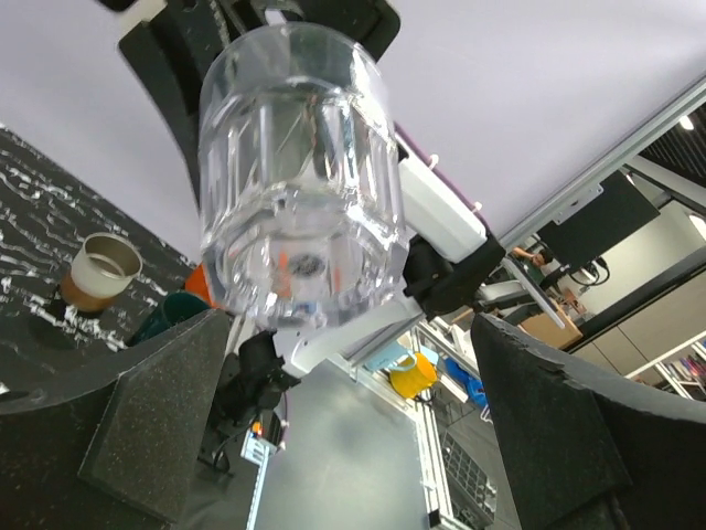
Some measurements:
distance camera the dark monitor at (601, 226)
Answer in centimetres.
91.7
What's the camera's distance to the point at (300, 131) (centimetres)?
13.0
Depth reading at the yellow mug at (410, 375) (centimetres)?
104.9
what depth is the point at (276, 366) at
Answer in centimetres.
55.8
